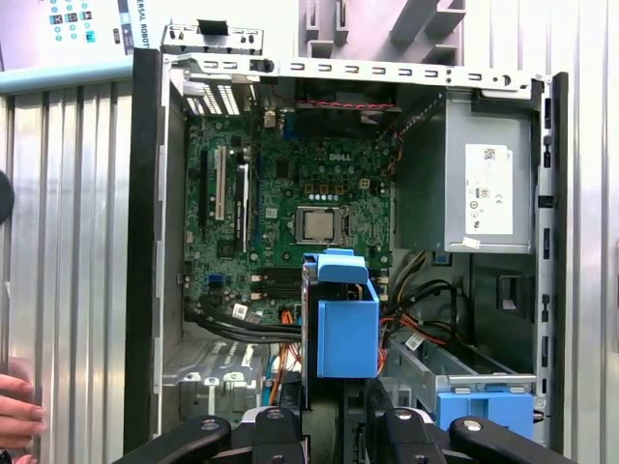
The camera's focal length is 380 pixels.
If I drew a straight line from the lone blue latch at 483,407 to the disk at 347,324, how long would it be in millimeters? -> ~263 millimeters
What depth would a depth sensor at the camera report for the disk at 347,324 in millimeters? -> ~122 millimeters
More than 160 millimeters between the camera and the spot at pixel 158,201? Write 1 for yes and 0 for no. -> 1
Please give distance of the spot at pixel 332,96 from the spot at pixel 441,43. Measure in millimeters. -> ~254 millimeters
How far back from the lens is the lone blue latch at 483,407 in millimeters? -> ~318 millimeters
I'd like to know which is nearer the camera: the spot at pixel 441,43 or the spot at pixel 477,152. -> the spot at pixel 477,152
